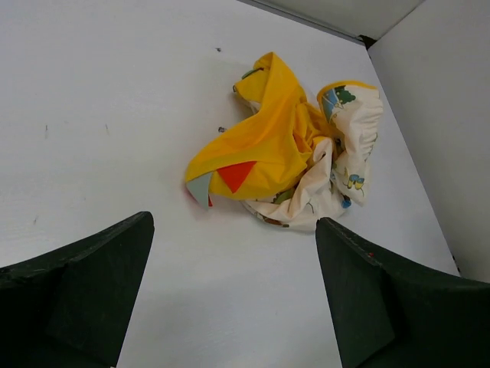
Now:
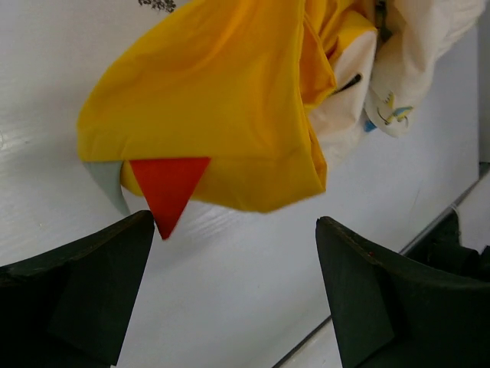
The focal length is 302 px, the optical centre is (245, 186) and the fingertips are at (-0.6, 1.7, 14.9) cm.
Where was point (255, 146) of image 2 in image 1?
[276, 159]
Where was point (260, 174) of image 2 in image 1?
[277, 169]
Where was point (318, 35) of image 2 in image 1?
[304, 140]
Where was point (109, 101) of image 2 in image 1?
[210, 151]
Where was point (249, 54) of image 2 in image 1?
[272, 134]
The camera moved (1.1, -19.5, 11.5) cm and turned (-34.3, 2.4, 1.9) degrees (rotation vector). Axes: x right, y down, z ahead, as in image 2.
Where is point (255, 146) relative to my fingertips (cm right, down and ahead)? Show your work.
Match in image 1: (276, 159)
Lens distortion: small
With the camera's turn undone = (276, 159) rotated by (34.3, -2.4, -1.9) degrees = (265, -63)
Parallax in y = -63 − 146 = -209 px
Pixels from centre = -63 − 186 = -249 px
Depth = (focal length × move down − pixels from centre × move ahead) ÷ parallax = (302 × (-19.5) − (-249) × 11.5) ÷ (-209) = (-5889 − (-2863.5)) ÷ (-209) = -3025.5 ÷ (-209) = 14.5 cm
Right of the camera = (x − centre x) × depth ÷ focal length = (255 − 245) × 14.5 ÷ 302 = 0.5 cm
Down from the camera = (y − centre y) × depth ÷ focal length = (146 − 186) × 14.5 ÷ 302 = -1.9 cm
From the fingertips = (right, down, depth) − fingertips = (0.5, -1.9, 14.5) − (-0.6, 1.7, 14.9) = (1.1, -3.6, -0.4) cm
Between the fingers? no
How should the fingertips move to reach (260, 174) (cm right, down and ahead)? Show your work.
Match in image 1: (277, 169)
Lens distortion: small
With the camera's turn undone = (277, 169) rotated by (34.3, -2.4, -1.9) degrees = (266, -47)
Parallax in y = -47 − 174 = -221 px
Pixels from centre = -47 − 186 = -233 px
Depth = (focal length × move down − pixels from centre × move ahead) ÷ parallax = (302 × (-19.5) − (-233) × 11.5) ÷ (-221) = (-5889 − (-2679.5)) ÷ (-221) = -3209.5 ÷ (-221) = 14.5 cm
Right of the camera = (x − centre x) × depth ÷ focal length = (260 − 245) × 14.5 ÷ 302 = 0.7 cm
Down from the camera = (y − centre y) × depth ÷ focal length = (174 − 186) × 14.5 ÷ 302 = -0.6 cm
From the fingertips = (right, down, depth) − fingertips = (0.7, -0.6, 14.5) − (-0.6, 1.7, 14.9) = (1.3, -2.3, -0.4) cm
Between the fingers? maybe
